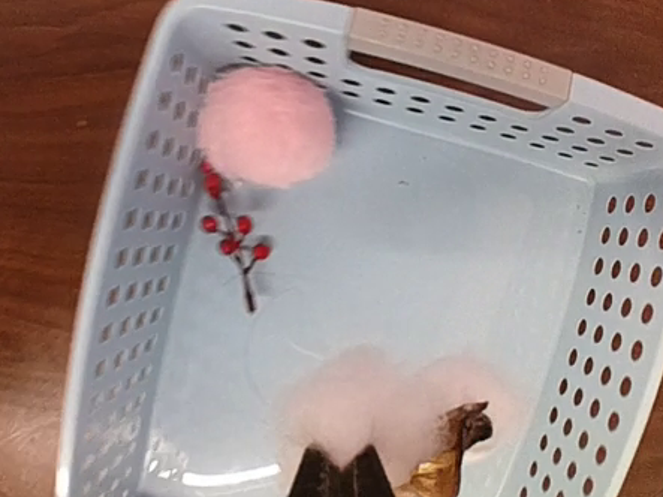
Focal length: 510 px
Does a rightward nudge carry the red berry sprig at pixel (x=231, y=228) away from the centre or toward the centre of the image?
toward the centre
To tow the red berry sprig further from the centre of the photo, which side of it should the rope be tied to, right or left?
left
